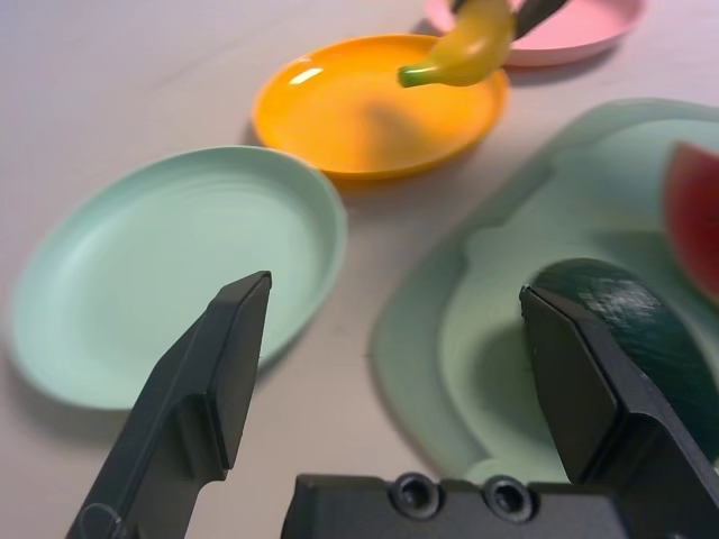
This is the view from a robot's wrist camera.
Operator: does the camera sit more than 6 inches from the yellow plate @ (360, 107)
True or false?
Robot: true
Operator: What is the distance between the camera and pixel (674, 399)?
Robot: about 5.9 inches
Operator: What depth does the camera see pixel (173, 418) at?
Robot: about 3.0 inches
Operator: Please report how much more distance separates the camera from pixel (344, 17) than from pixel (38, 352).
Robot: about 10.7 inches
Operator: Say whether pixel (431, 243) sits closer to the lens than pixel (685, 343) does. True or false?
Robot: false
Operator: the depth at pixel (19, 87)?
Robot: about 20.8 inches
